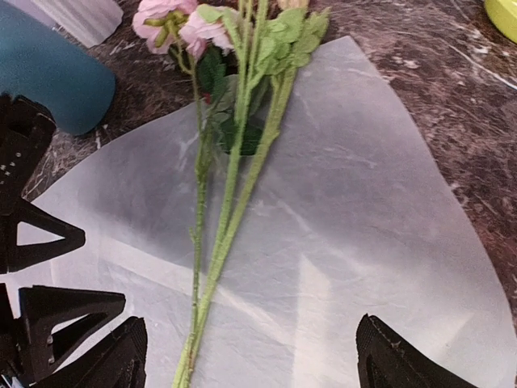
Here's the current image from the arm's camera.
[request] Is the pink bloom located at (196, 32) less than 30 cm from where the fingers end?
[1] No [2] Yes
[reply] 2
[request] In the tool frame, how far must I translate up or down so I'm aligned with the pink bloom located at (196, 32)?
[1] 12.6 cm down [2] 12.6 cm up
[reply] 2
